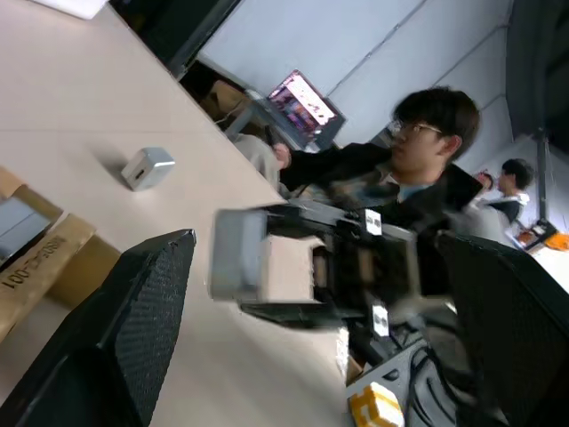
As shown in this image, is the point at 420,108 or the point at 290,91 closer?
the point at 420,108

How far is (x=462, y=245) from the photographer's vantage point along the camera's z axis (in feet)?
0.292

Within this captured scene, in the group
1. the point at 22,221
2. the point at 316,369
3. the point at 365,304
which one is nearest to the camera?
the point at 22,221

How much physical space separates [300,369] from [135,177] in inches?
9.74

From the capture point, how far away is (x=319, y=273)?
0.233 metres

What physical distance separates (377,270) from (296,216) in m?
0.062

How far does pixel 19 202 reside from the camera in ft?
0.586

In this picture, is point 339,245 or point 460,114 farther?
point 460,114

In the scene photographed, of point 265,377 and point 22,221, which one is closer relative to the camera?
point 22,221

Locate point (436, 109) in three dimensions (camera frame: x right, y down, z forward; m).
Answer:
(0.413, -0.288, 0.949)

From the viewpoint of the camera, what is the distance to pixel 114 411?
0.062 meters

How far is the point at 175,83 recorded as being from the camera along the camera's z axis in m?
0.713

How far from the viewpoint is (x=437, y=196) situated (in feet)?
3.185

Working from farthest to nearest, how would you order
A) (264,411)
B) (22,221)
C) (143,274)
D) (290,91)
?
(290,91) → (264,411) → (22,221) → (143,274)

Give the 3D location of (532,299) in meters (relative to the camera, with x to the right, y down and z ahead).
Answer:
(0.046, 0.016, 0.064)

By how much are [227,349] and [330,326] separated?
0.119m

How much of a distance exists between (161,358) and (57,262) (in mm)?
138

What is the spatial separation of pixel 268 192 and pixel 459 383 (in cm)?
49.1

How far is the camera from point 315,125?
1674 mm

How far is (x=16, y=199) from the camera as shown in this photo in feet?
0.586

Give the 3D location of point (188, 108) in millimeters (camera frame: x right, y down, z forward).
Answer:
(-180, -201, 659)

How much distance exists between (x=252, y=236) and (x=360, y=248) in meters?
0.088

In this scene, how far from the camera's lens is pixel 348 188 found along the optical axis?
1033 millimetres
